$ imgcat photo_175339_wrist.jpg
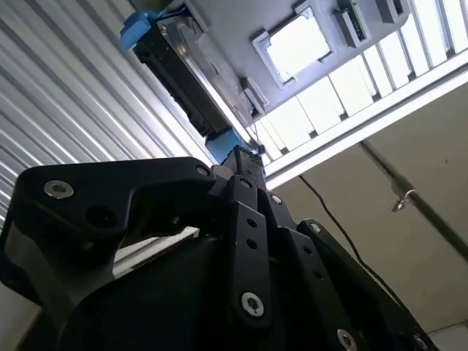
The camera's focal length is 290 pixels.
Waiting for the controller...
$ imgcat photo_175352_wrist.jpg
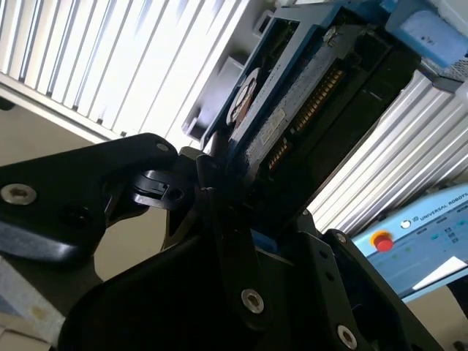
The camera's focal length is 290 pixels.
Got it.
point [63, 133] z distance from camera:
132.5 cm
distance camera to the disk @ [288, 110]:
10.3 cm
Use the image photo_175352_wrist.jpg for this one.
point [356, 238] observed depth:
52.0 cm
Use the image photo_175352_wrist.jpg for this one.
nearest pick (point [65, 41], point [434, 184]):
point [65, 41]
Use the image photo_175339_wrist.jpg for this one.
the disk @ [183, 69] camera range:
15.7 cm
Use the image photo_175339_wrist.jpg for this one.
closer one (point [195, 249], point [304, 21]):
point [195, 249]
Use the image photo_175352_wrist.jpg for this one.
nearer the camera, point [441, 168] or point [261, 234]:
point [261, 234]
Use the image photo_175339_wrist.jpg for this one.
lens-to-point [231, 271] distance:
6.8 cm
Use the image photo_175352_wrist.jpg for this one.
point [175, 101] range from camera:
43.7 cm
